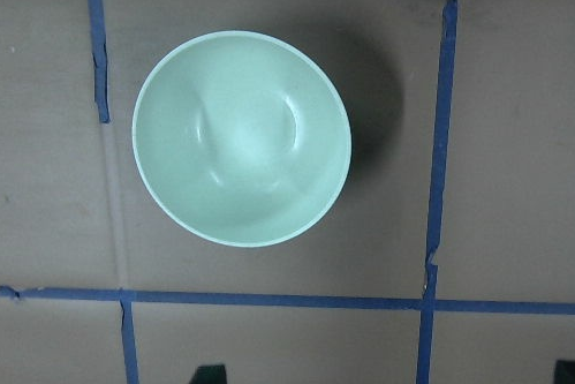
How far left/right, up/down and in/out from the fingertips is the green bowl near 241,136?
left by 3.5 inches / up by 2.8 inches / forward by 8.9 inches

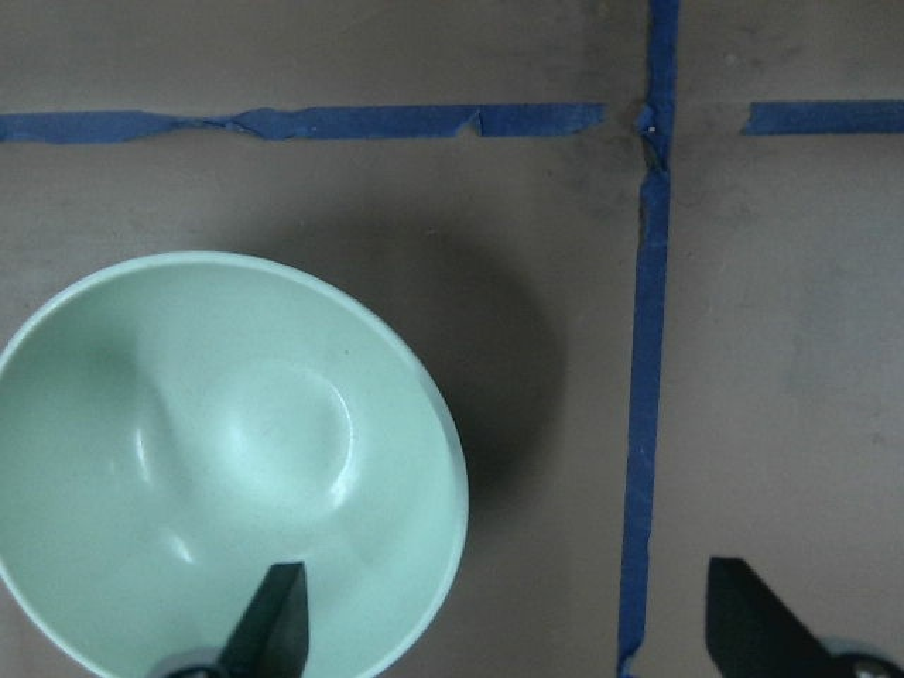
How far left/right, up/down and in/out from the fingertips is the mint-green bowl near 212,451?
left by 3.8 inches / up by 0.5 inches / forward by 2.8 inches

